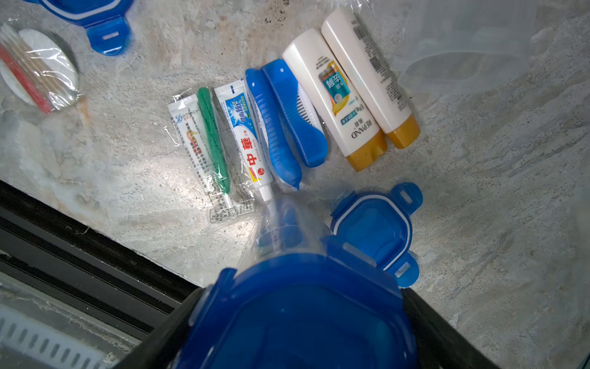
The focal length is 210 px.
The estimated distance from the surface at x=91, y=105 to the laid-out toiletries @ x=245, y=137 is 14 centimeters.
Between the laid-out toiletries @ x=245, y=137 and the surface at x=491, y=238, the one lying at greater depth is the surface at x=491, y=238.
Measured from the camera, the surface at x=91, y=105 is 19 centimeters away.
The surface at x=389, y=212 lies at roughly 22 centimeters from the camera.
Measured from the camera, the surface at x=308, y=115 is 20 centimeters away.
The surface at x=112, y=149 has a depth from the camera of 20 centimeters.
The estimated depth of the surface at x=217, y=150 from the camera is 20 centimeters.
